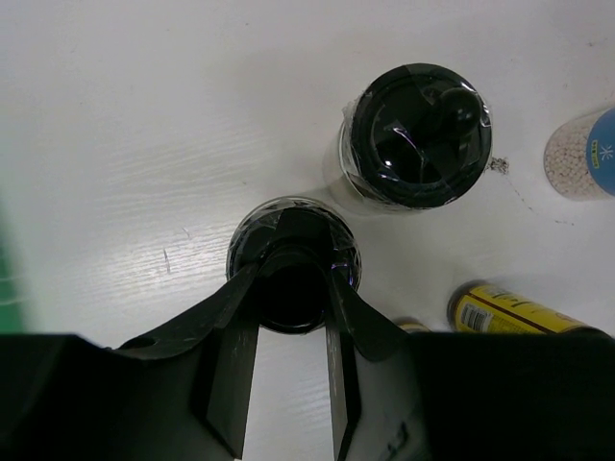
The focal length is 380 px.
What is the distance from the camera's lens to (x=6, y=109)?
0.254 m

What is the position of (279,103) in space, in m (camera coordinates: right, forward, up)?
(-0.020, 0.262, 0.091)

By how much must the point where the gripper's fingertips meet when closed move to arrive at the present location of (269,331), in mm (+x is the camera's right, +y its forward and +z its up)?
(-21, 117, -52)

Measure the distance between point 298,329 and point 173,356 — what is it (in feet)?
0.267

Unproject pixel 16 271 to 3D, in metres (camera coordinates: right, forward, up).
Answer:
(-0.201, 0.258, -0.026)

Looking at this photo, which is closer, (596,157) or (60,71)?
(596,157)

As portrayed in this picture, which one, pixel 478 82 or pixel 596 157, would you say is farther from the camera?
pixel 478 82

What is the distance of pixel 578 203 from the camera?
0.275m

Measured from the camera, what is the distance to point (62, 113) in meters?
0.255

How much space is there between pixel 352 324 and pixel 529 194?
0.800 ft

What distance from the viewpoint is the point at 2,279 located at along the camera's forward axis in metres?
0.257

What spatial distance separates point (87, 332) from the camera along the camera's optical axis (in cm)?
26.1

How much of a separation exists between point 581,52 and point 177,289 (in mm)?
336

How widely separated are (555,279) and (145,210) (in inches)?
11.80

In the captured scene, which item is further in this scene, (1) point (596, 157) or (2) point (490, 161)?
(2) point (490, 161)

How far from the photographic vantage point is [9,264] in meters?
0.257

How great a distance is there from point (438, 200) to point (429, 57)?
15.6 cm

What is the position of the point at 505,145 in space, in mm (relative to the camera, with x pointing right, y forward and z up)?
(143, 270, 64)

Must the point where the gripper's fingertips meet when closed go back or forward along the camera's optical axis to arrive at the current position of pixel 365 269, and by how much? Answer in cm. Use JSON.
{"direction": "forward", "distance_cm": 11.9}

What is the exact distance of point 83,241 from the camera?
0.849 ft

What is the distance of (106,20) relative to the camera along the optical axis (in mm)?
255

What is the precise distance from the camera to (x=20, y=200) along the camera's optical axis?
0.256m

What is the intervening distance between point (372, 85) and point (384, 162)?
0.033 metres

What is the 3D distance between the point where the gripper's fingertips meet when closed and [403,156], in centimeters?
6.7

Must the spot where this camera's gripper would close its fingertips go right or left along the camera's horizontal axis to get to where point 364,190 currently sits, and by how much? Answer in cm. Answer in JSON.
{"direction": "right", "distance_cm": 3.1}
